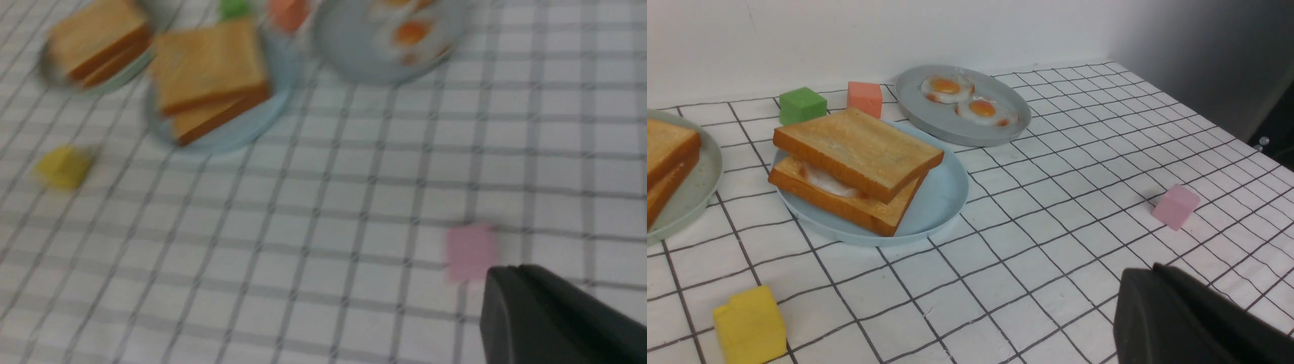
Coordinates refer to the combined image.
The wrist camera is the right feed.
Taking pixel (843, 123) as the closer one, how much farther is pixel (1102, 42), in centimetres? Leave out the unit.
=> 43.3
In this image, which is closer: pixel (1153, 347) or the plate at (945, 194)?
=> pixel (1153, 347)
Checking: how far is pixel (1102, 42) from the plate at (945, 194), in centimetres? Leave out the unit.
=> 56.3
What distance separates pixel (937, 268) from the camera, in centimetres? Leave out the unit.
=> 42.6
